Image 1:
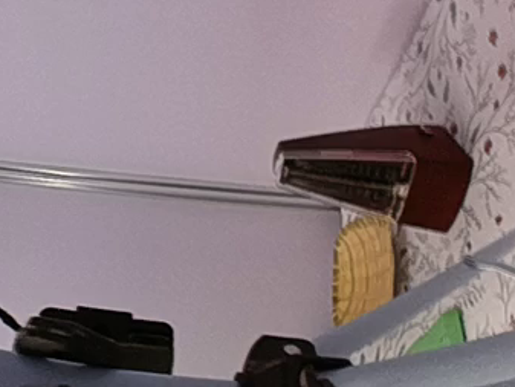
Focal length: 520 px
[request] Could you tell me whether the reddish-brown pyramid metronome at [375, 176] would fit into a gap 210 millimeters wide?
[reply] Yes.
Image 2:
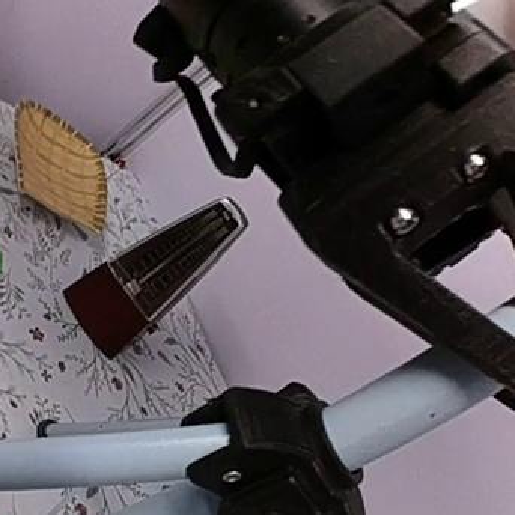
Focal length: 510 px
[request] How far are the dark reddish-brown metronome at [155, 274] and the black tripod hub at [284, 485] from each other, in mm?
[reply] ~430 millimeters.
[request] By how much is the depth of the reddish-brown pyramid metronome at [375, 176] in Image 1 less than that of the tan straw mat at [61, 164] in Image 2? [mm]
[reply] 179 millimeters.
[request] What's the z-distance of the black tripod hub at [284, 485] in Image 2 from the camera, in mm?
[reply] ~114 millimeters.
